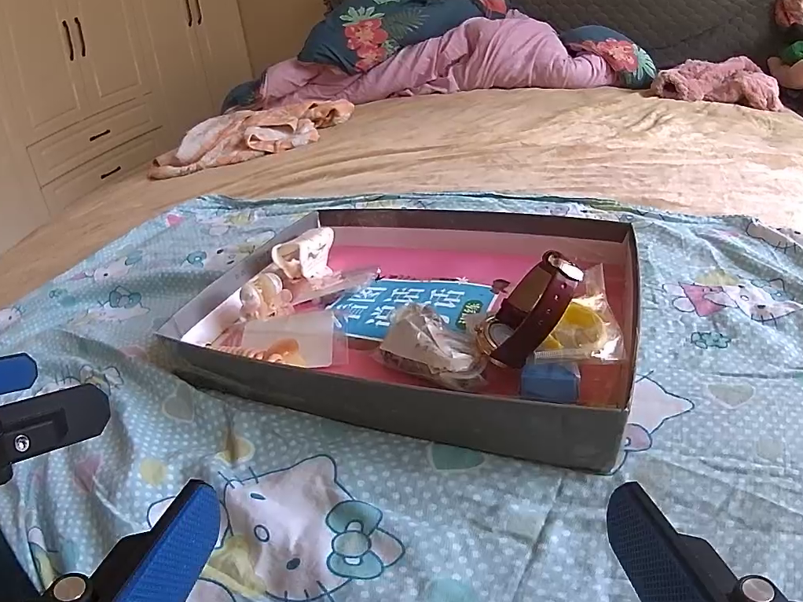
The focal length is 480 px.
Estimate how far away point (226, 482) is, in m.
0.243
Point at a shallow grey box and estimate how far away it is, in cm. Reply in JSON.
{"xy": [533, 431], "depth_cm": 21.7}
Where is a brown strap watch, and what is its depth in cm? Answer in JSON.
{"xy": [541, 299], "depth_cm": 23.2}
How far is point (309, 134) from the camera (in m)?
1.015
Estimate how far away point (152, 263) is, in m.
0.518
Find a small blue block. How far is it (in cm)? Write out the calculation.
Location: (545, 380)
Opposite edges: (521, 379), (579, 384)
Size in the image = √((579 − 521)² + (384 − 379)²) = 58 px
Actual size ≈ 3.0 cm
Depth = focal length × actual size ÷ size in the image = 480 × 3.0 ÷ 58 = 24.8 cm
